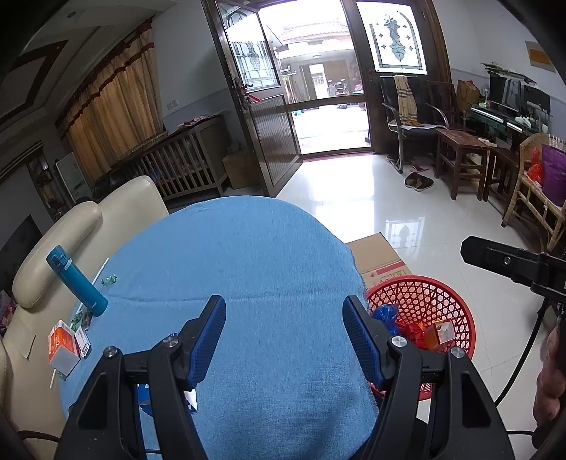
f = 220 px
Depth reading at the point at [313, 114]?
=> I'd say 2.35 m.
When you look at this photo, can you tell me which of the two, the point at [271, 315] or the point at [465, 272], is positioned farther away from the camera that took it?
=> It would be the point at [465, 272].
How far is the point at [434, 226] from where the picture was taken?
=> The camera is 1.18 m from the point at [434, 226].
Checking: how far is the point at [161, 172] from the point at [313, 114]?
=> Around 1.93 m, point to point.
